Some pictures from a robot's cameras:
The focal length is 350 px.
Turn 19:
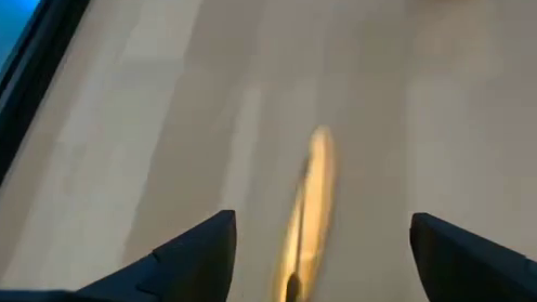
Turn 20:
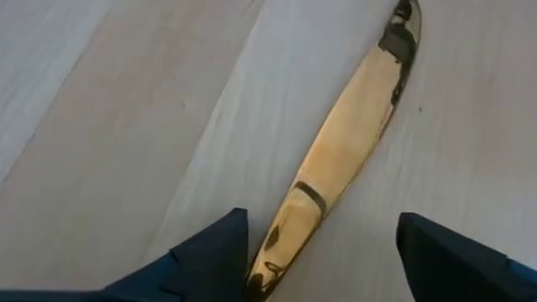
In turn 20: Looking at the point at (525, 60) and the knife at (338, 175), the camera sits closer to the knife at (338, 175).
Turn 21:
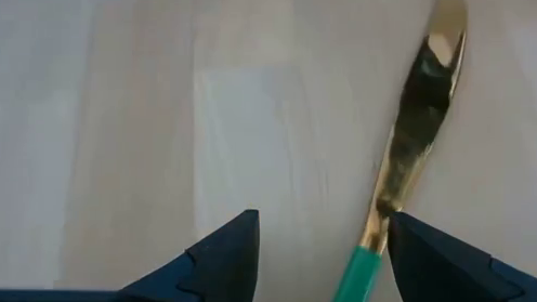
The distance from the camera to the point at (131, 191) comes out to 136 mm.
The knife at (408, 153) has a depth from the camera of 134 mm.
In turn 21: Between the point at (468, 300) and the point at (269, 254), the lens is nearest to the point at (468, 300).
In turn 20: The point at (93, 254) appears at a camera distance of 93 mm.
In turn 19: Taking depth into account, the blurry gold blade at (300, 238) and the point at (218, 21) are 165 mm apart.
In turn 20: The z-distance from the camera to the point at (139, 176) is 100 mm.
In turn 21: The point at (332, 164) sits 136 mm from the camera.
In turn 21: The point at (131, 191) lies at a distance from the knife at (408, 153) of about 108 mm.
